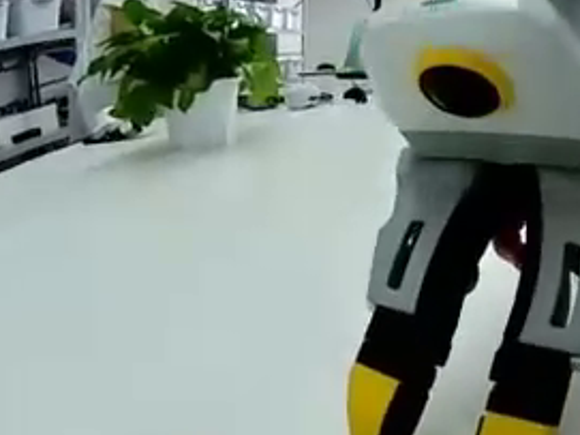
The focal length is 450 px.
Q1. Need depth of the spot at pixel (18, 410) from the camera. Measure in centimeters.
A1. 20.3

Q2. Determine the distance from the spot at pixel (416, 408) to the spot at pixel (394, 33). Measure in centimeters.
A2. 12.5

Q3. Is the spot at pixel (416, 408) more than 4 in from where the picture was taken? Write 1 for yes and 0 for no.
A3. 1

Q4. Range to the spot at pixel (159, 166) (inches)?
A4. 28.5

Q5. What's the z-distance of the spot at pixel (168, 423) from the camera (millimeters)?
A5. 192

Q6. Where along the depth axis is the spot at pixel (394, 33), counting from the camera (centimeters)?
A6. 10.9

